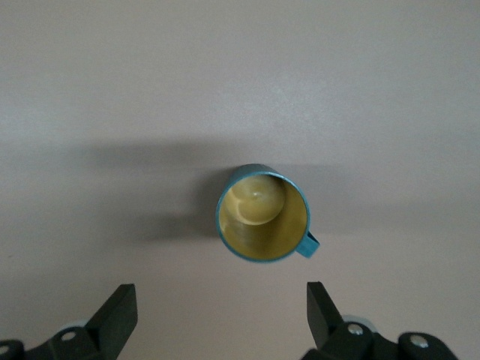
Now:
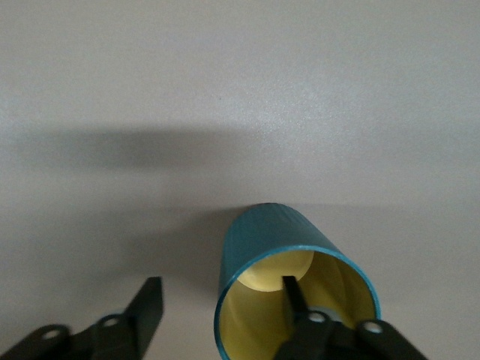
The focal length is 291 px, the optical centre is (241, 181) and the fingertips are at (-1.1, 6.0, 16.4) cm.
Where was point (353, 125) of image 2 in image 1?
[308, 110]
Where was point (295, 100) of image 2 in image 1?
[268, 94]
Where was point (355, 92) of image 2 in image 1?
[308, 87]
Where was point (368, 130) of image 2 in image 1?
[318, 113]
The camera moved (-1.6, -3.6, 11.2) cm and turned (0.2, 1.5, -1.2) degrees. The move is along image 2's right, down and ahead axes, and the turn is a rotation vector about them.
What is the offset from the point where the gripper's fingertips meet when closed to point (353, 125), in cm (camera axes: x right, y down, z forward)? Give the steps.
Same point in image 1: (308, 110)
Lens distortion: small
Without the rotation = (308, 110) rotated by (-0.2, -1.5, 1.2) degrees = (301, 113)
Shift in x = 301 − 353 = -52 px
Pixels from centre = 301 − 241 = 60 px
Depth = (focal length × move right − pixels from centre × move ahead) ÷ shift = (291 × (-1.6) − 60 × 11.2) ÷ (-52) = (-465.6 − 672) ÷ (-52) = -1137.6 ÷ (-52) = 21.9 cm
Right of the camera = (x − centre x) × depth ÷ focal length = (353 − 241) × 21.9 ÷ 291 = 8.4 cm
Down from the camera = (y − centre y) × depth ÷ focal length = (125 − 181) × 21.9 ÷ 291 = -4.2 cm
Offset = (right, down, depth) − fingertips = (8.4, -4.2, 21.9) − (-1.1, 6.0, 16.4) = (9.5, -10.2, 5.5) cm
Between the fingers? no
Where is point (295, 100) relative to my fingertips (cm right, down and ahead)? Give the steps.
Same point in image 1: (268, 94)
Lens distortion: small
Without the rotation = (268, 94) rotated by (-0.2, -1.5, 1.2) degrees = (262, 96)
Shift in x = 262 − 295 = -33 px
Pixels from centre = 262 − 241 = 21 px
Depth = (focal length × move right − pixels from centre × move ahead) ÷ shift = (291 × (-1.6) − 21 × 11.2) ÷ (-33) = (-465.6 − 235.2) ÷ (-33) = -700.8 ÷ (-33) = 21.2 cm
Right of the camera = (x − centre x) × depth ÷ focal length = (295 − 241) × 21.2 ÷ 291 = 3.9 cm
Down from the camera = (y − centre y) × depth ÷ focal length = (100 − 181) × 21.2 ÷ 291 = -5.9 cm
Offset = (right, down, depth) − fingertips = (3.9, -5.9, 21.2) − (-1.1, 6.0, 16.4) = (5.0, -11.9, 4.8) cm
Between the fingers? no
